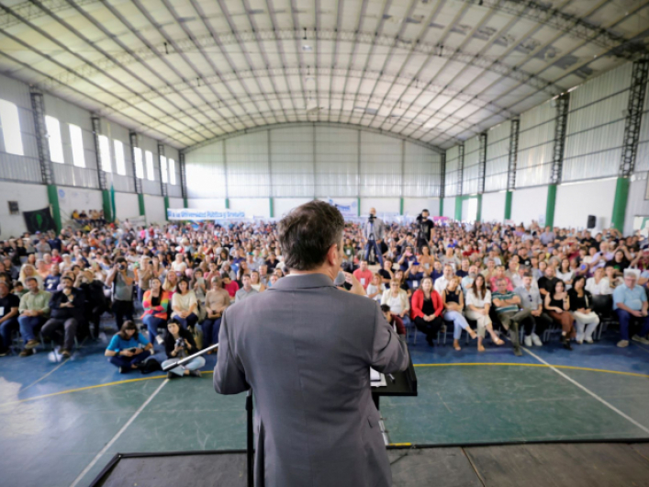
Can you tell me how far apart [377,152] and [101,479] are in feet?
91.5

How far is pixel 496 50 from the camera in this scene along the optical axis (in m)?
12.6

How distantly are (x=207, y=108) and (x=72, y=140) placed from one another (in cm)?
790

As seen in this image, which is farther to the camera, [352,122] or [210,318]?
[352,122]

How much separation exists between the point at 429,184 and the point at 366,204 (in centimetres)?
632

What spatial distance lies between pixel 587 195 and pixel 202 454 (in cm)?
1787

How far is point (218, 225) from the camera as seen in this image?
19.9 meters

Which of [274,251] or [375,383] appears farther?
[274,251]

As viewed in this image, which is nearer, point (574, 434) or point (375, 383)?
point (375, 383)

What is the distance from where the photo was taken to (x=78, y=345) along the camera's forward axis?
528 centimetres

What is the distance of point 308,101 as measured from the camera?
847 inches

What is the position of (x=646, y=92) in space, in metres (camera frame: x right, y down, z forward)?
(12.21, -5.72, 11.24)

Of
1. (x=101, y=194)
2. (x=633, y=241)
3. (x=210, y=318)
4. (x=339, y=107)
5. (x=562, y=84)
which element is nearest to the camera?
(x=210, y=318)

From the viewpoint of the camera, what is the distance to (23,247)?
31.3ft

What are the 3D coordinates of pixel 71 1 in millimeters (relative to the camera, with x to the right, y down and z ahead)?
(-8014, -7658, 9681)

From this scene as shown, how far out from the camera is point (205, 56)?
47.8ft

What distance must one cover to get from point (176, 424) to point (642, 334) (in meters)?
7.23

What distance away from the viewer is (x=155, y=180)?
24.6 m

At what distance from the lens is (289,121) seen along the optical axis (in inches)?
1047

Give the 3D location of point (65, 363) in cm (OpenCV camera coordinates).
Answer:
(-395, 183, 467)

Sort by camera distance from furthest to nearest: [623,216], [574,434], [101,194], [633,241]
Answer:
[101,194]
[623,216]
[633,241]
[574,434]

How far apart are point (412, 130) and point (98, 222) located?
23285mm

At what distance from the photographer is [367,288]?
18.5ft
